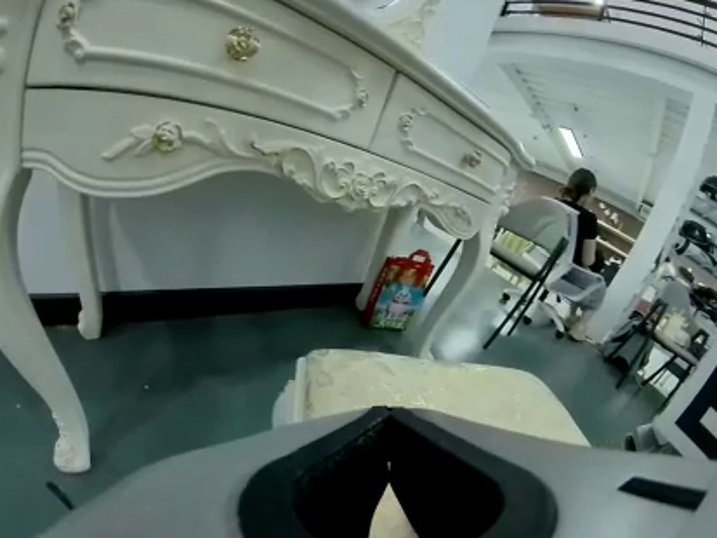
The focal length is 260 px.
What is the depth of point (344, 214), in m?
0.87
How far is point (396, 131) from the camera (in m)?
0.35
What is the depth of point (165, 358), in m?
0.55
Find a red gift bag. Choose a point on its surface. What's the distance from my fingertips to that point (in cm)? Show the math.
Where the fingertips would meet: pixel (403, 397), depth ≈ 11.0 cm
Red gift bag: pixel (394, 299), depth ≈ 98.0 cm
Ahead = object depth - fingertip depth = 98.0 - 11.0 = 87.0 cm
Right of the fingertips ≈ 2.7 cm
Down from the fingertips ≈ 3.1 cm
Total distance = sqrt(ahead^2 + right^2 + down^2) = sqrt(87.0^2 + 2.7^2 + 3.1^2) = 87.1 cm
